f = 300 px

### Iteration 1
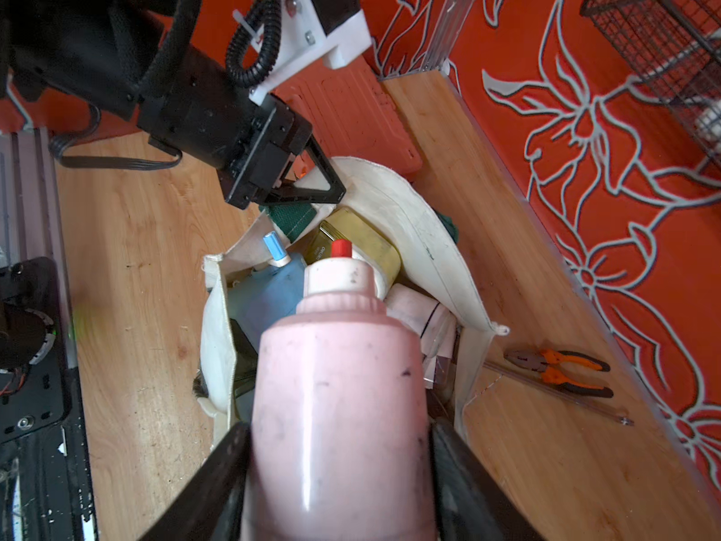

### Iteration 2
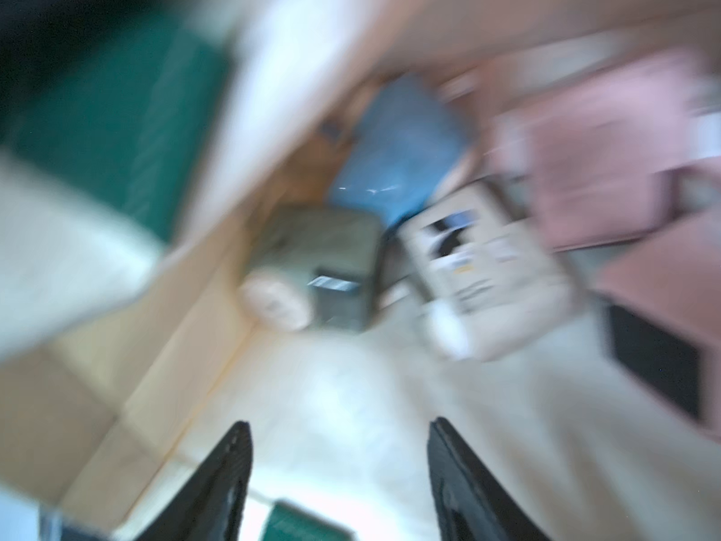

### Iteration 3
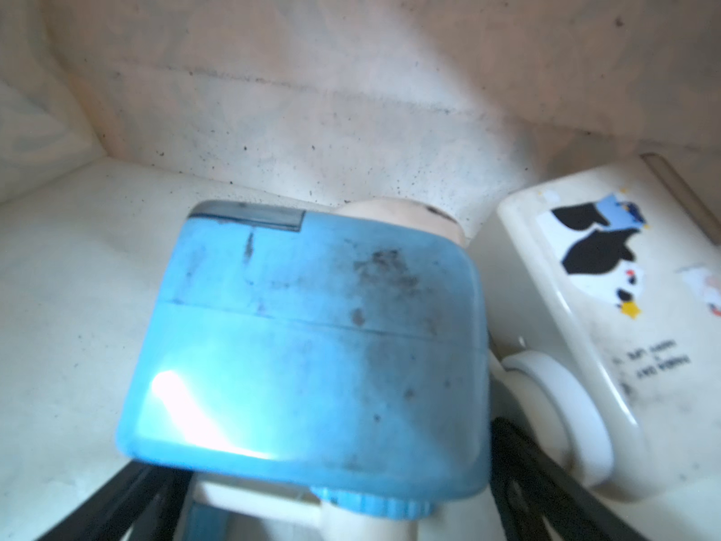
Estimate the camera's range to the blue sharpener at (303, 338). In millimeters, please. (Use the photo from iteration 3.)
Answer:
71 mm.
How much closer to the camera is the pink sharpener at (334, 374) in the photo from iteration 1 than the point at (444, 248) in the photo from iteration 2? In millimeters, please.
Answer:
97 mm.
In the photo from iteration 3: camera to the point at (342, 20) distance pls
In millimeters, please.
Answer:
137 mm.
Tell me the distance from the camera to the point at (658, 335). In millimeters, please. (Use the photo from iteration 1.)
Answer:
483 mm.
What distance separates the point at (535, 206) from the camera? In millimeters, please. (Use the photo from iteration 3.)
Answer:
110 mm.
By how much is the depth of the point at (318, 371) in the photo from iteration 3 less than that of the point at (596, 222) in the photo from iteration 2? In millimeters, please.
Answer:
83 mm.
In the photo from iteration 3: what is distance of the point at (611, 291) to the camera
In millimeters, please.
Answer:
96 mm.
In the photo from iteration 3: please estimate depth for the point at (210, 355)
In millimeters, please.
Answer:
67 mm.
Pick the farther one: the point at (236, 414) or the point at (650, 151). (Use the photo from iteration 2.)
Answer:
The point at (236, 414).
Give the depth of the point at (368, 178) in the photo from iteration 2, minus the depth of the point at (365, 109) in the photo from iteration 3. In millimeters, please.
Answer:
24 mm.
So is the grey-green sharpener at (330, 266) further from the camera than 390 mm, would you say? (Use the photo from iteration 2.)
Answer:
No.
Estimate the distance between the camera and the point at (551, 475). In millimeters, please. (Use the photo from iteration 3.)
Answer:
75 mm.
